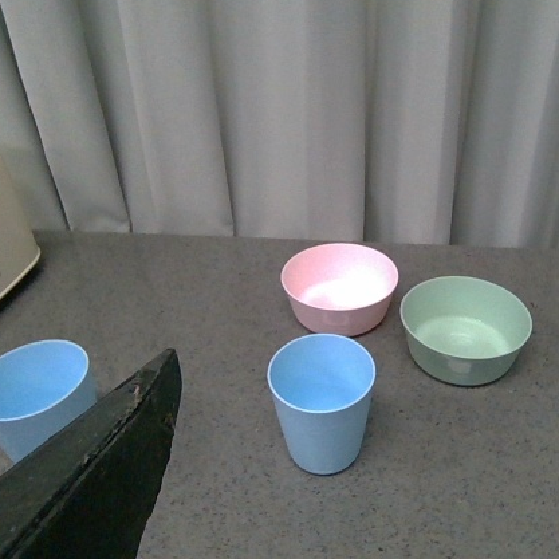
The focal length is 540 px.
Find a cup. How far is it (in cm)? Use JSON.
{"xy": [322, 371], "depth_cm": 42.6}
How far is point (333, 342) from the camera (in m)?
0.41
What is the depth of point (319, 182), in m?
0.66
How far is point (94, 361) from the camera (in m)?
0.51
